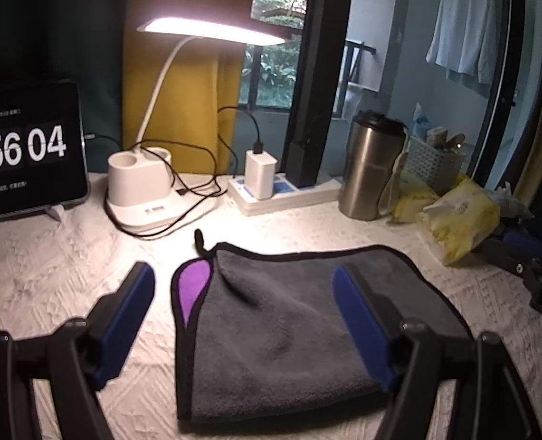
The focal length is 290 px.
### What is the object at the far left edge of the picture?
It is a dark screen showing large white clock digits.

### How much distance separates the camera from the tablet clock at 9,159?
0.269 meters

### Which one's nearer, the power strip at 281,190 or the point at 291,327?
The point at 291,327

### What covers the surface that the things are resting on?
A white, textured cloth covers the surface.

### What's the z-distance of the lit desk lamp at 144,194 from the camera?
0.371 meters

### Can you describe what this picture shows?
A dark grey cloth with black edging lies between two gripper arms, with a lit lamp, a charger on a power strip, a metal tumbler and a yellowish plastic bag behind it.

